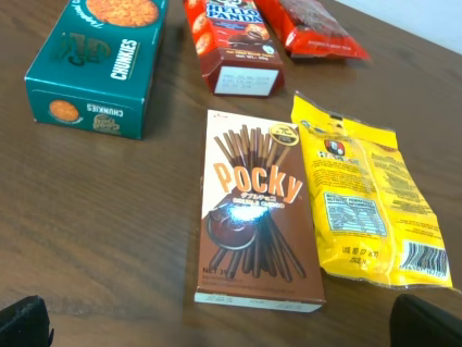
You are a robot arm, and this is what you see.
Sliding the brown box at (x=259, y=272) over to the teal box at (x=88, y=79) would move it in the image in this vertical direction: up.
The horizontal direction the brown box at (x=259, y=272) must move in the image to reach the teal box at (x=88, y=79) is left.
